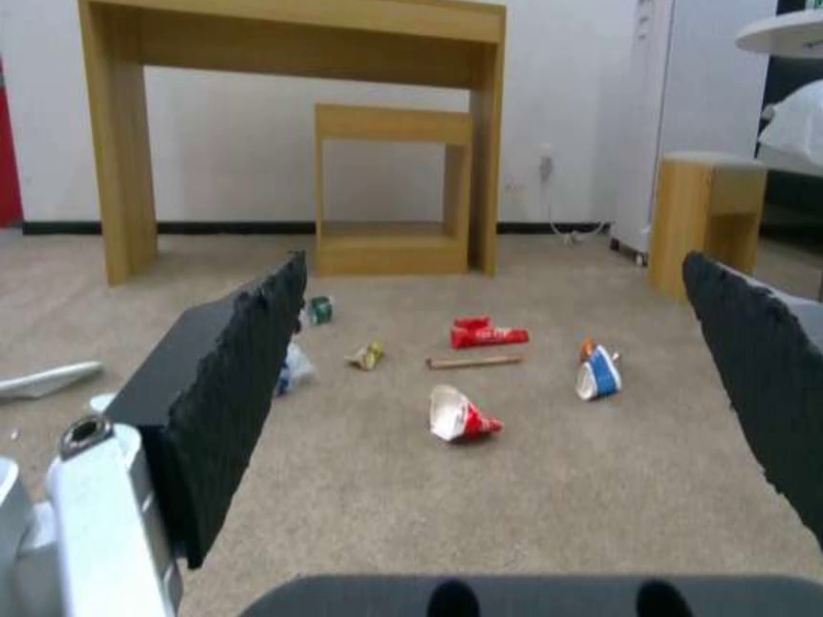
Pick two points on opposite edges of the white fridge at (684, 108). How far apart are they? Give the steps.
Actual size ~ 59.6 cm
Edge pixels: (629, 99), (758, 120)
Size in the image = sqrt((758 - 629)**2 + (120 - 99)**2) = 131 px
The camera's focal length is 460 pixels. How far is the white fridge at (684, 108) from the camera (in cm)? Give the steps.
Depth = focal length * actual size / size in the image = 460 * 59.6 / 131 = 209.3 cm
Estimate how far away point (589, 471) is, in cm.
88.2
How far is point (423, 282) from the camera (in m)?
1.760
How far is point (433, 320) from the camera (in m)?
1.446
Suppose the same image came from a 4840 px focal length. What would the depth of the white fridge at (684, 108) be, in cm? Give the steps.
Depth = focal length * actual size / size in the image = 4840 * 59.6 / 131 = 2202.0 cm
